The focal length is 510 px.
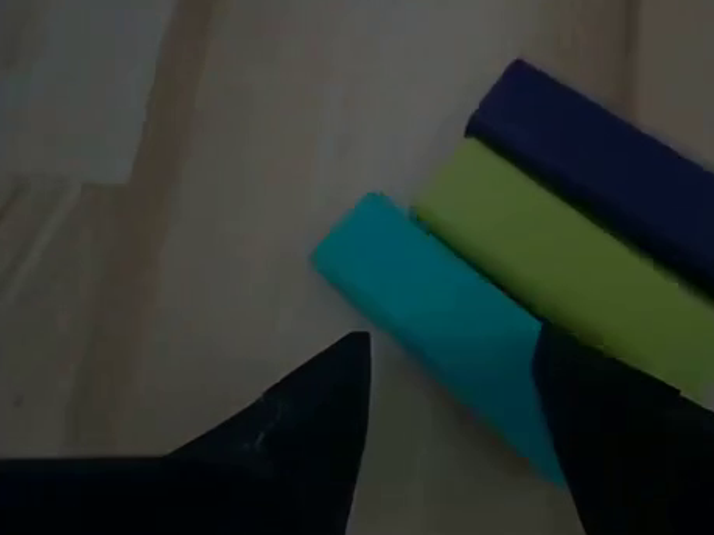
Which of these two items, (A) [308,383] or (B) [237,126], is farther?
(B) [237,126]

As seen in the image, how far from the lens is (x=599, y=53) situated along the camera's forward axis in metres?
0.13

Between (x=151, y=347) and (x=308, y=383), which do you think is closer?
(x=308, y=383)

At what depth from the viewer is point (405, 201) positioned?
13.0cm

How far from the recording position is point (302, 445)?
6.2cm

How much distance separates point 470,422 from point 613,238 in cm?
5.3

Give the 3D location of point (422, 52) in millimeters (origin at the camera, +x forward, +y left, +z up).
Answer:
(138, -18, 59)

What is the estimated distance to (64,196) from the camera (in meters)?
0.15

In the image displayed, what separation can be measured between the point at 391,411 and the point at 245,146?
80mm

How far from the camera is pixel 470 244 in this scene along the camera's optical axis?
0.11m

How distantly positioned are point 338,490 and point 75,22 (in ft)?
0.52

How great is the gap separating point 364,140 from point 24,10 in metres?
0.12

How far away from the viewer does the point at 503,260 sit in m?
0.11

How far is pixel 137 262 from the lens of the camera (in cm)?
14.0

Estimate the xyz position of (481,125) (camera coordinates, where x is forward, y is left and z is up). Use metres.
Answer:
(0.117, -0.030, 0.034)

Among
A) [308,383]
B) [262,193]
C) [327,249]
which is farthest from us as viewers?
[262,193]

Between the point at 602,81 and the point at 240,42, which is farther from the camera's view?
the point at 240,42

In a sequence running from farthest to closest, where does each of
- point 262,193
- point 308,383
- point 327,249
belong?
point 262,193
point 327,249
point 308,383

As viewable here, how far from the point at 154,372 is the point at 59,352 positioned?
0.03 meters

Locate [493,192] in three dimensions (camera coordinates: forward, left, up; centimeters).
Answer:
(11.2, -3.1, 1.7)

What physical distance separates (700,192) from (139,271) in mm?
138

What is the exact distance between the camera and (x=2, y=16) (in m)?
0.17

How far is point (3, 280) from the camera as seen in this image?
5.76 inches
